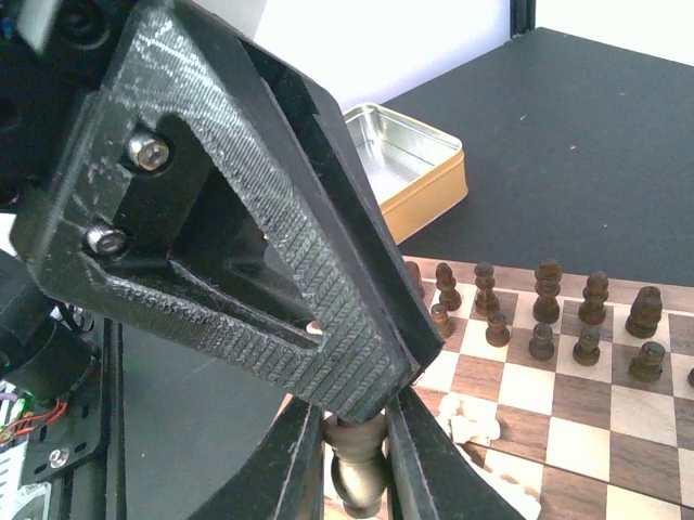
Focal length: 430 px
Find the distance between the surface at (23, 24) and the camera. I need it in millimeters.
70 mm.
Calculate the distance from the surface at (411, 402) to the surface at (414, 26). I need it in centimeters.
71 cm
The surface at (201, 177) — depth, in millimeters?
About 89 mm.
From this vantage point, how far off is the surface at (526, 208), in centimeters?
The depth is 41 cm.
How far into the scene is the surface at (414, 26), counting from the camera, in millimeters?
Maybe 663 mm.
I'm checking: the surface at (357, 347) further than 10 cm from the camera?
No.
